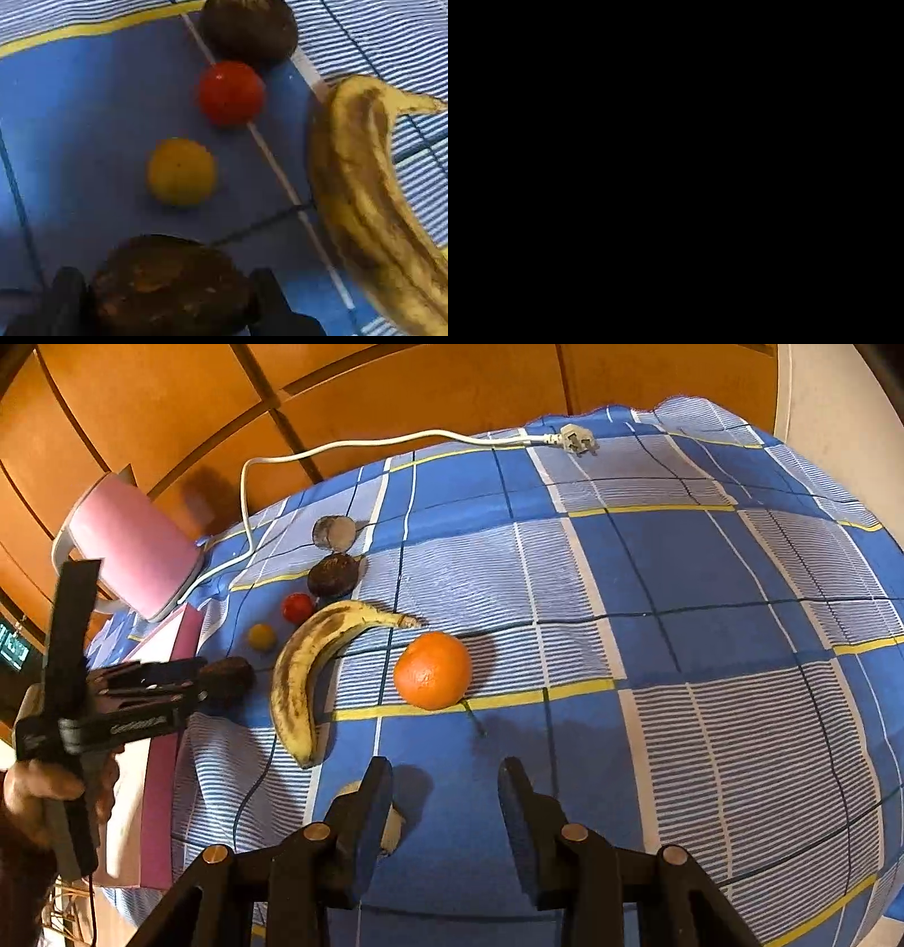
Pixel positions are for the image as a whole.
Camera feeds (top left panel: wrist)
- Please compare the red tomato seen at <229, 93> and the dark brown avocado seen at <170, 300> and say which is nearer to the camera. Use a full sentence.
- Of the dark brown avocado seen at <170, 300> and the red tomato seen at <229, 93>, the one nearer the lens is the dark brown avocado.
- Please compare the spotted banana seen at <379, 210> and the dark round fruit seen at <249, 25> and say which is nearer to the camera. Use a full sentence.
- Of the dark round fruit seen at <249, 25> and the spotted banana seen at <379, 210>, the one nearer the lens is the spotted banana.
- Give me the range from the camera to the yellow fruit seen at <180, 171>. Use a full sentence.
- The yellow fruit seen at <180, 171> sits 136mm from the camera.
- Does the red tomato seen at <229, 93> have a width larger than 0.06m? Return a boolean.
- False
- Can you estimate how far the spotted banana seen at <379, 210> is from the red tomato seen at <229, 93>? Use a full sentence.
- Going straight from the red tomato seen at <229, 93> to the spotted banana seen at <379, 210> covers 67mm.
